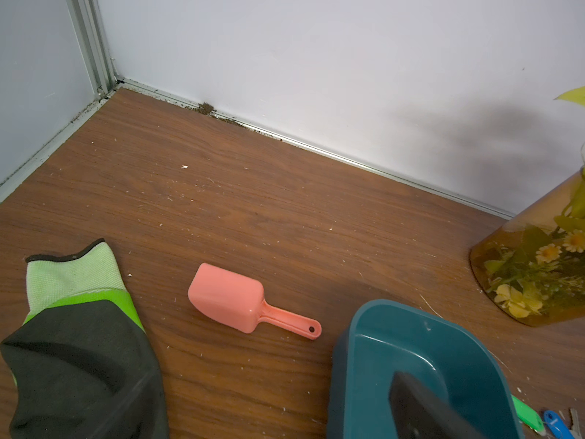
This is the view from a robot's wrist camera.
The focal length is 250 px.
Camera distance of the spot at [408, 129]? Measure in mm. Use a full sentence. The spot at [408, 129] appears at a camera distance of 501 millimetres.
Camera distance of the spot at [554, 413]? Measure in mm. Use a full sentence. The spot at [554, 413] appears at a camera distance of 328 millimetres.
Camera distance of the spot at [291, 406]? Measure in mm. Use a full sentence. The spot at [291, 406] appears at a camera distance of 231 millimetres.
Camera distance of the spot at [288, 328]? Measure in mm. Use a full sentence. The spot at [288, 328] appears at a camera distance of 269 millimetres.
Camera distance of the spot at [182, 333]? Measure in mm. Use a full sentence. The spot at [182, 333] appears at a camera distance of 237 millimetres.
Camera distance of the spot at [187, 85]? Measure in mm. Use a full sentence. The spot at [187, 85] appears at a camera distance of 480 millimetres.
